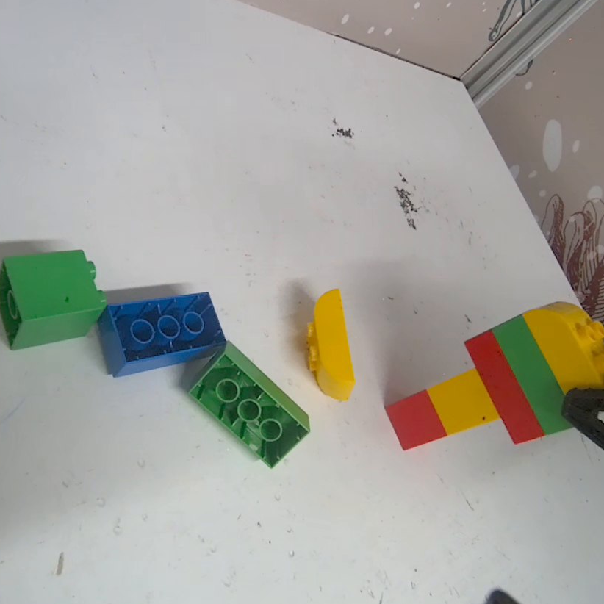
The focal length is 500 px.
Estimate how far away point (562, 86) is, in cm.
68.3
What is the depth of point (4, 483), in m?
0.22
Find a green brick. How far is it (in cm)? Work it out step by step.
Position in the image: (234, 388)
Endpoints: (206, 365), (293, 446)
Size in pixels = √((293 − 206)² + (446 − 365)²) = 119 px
True size ≈ 6.4 cm
Distance from the camera = focal length × true size / size in pixels = 500 × 6.4 / 119 = 26.9 cm
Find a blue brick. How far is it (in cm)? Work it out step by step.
Position in the image: (160, 333)
Endpoints: (100, 343), (217, 318)
Size in pixels = √((217 − 100)² + (343 − 318)²) = 120 px
True size ≈ 6.8 cm
Distance from the camera = focal length × true size / size in pixels = 500 × 6.8 / 120 = 28.3 cm
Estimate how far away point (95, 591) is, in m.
0.22
